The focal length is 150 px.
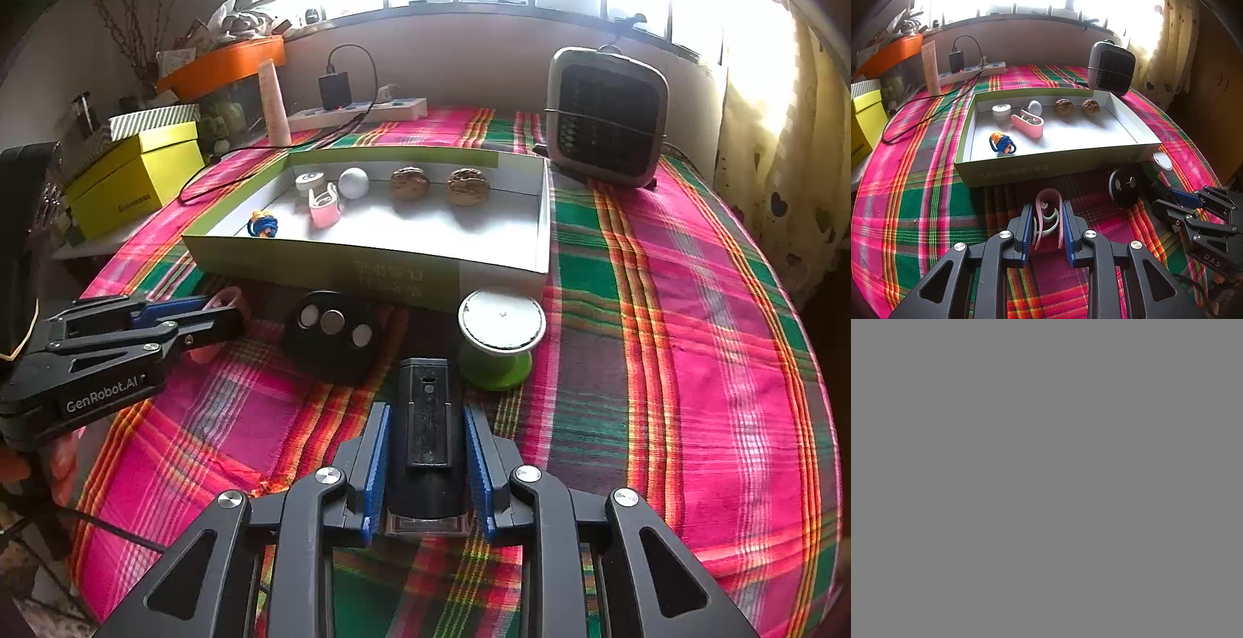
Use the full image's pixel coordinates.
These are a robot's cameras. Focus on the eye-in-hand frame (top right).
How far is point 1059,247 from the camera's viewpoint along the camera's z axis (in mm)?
105

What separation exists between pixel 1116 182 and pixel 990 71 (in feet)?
1.383

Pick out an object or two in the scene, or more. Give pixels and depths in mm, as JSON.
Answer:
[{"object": "pink clip", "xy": [1049, 216], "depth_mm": 120}, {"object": "green tray", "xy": [1008, 172], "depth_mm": 127}, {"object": "plaid worktop", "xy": [924, 196], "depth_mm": 120}]

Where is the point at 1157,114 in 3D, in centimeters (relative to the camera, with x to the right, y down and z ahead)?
(30.6, -14.5, 31.8)

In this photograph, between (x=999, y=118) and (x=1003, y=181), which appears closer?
(x=1003, y=181)

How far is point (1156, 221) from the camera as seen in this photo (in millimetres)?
126

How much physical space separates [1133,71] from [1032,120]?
0.295m

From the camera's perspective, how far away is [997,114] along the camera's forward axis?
19.0 centimetres

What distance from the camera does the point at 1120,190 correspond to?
0.127 metres

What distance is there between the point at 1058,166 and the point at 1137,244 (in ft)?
0.310

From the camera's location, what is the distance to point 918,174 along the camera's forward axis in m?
0.134

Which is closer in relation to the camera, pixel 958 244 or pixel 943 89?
pixel 958 244

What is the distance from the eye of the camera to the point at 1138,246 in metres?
0.061

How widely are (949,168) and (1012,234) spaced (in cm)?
11.9

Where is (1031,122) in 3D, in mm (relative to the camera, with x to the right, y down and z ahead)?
(-21, -59, 191)

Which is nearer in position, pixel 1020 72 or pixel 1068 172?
pixel 1068 172

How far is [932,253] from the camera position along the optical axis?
88mm

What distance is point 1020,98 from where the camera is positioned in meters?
0.218
